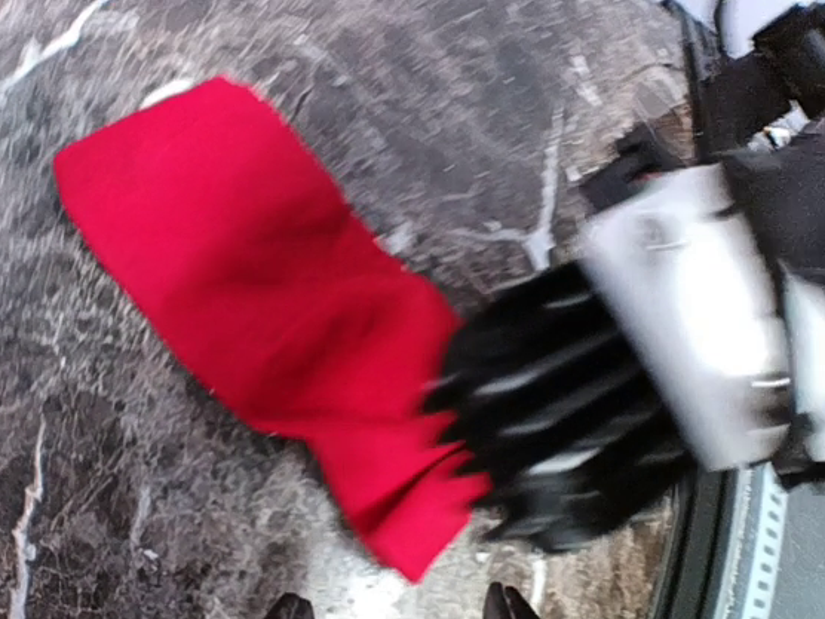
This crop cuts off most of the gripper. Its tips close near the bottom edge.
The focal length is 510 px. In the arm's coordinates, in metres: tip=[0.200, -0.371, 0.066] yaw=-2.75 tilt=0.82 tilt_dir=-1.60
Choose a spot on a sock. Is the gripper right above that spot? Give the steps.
Sock: at (267, 312)
Going straight down, the gripper lands at: (320, 573)
Offset right in the image ≈ -0.020 m
Offset up in the image ≈ 0.077 m
Image right, in the arm's axes = (cos(yaw), sin(yaw)) = (cos(-2.75), sin(-2.75)) = (-0.924, -0.382)
Image up, in the arm's axes = (-sin(yaw), cos(yaw)) = (0.382, -0.924)
Move = offset right × image right + offset up × image up = -0.020 × (-0.924, -0.382) + 0.077 × (0.382, -0.924) = (0.048, -0.064) m
Goal = tip + move = (0.200, -0.371) + (0.048, -0.064) = (0.248, -0.435) m
Distance to move = √(0.048² + (-0.064)²) = 0.080 m
Lined up (within 0.02 m)? 0.080 ≥ 0.02, so no
